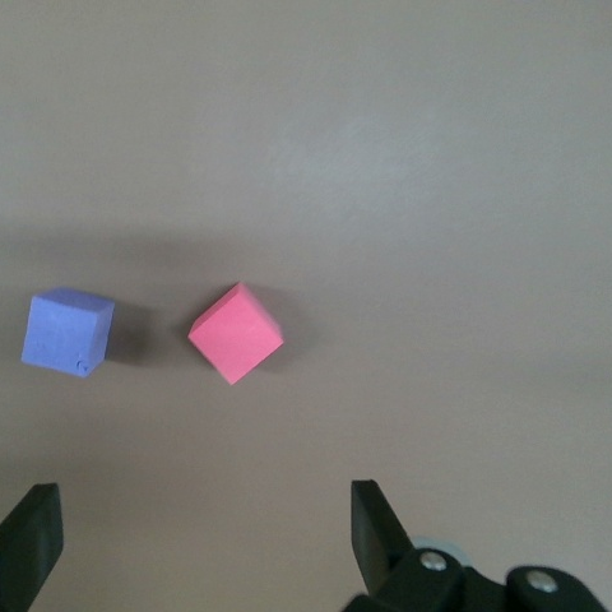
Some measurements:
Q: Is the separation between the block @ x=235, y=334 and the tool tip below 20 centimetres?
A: no
